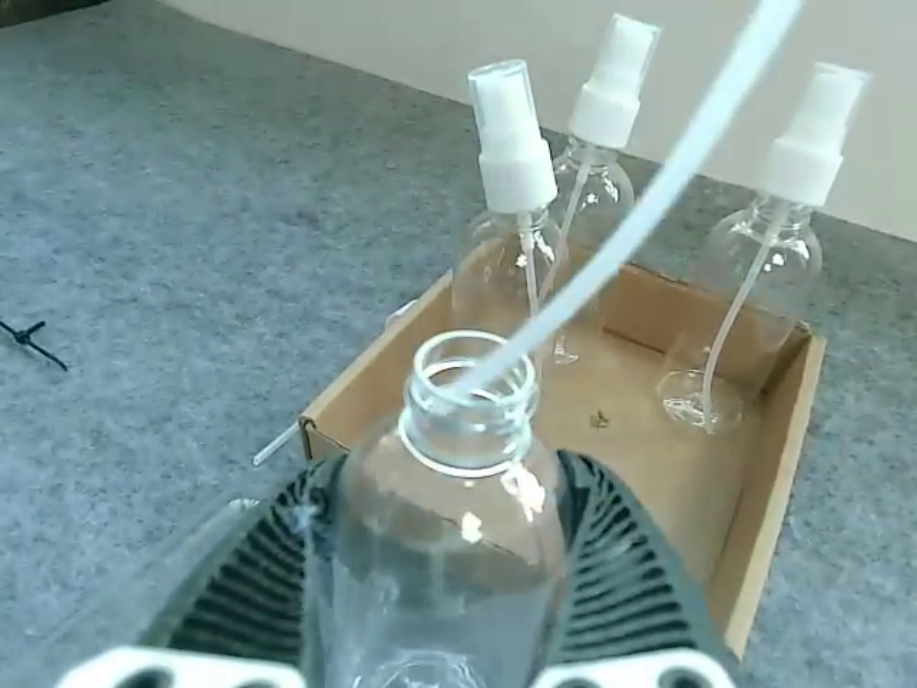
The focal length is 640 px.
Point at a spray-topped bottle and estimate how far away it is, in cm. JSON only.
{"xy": [760, 264], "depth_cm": 22.7}
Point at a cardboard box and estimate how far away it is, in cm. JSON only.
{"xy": [714, 493], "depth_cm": 25.9}
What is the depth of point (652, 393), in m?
0.296
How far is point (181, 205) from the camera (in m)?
0.388
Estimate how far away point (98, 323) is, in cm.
31.0
